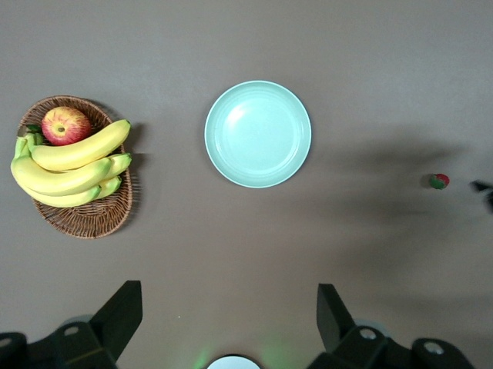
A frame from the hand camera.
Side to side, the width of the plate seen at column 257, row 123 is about 7.8 inches.
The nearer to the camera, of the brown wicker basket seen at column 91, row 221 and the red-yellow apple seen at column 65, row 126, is the red-yellow apple.
